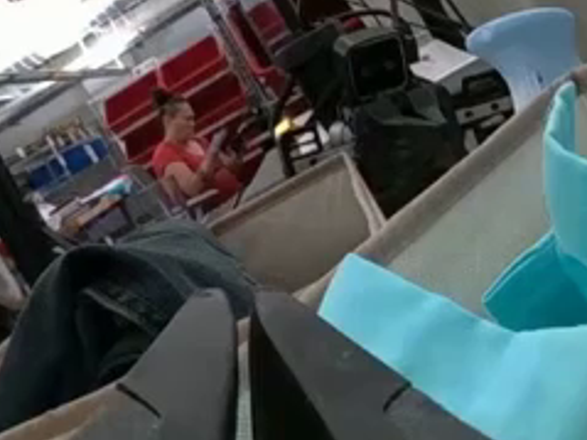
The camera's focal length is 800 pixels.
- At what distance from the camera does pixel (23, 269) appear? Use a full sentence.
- Looking through the camera, pixel (23, 269) is about 76.3 centimeters away.
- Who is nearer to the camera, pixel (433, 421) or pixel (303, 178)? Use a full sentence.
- Between pixel (433, 421) and pixel (303, 178), the lens is nearest to pixel (433, 421).
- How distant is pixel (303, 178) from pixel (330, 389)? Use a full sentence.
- The Euclidean distance from pixel (330, 389) to pixel (303, 178) measures 51.9 centimeters.
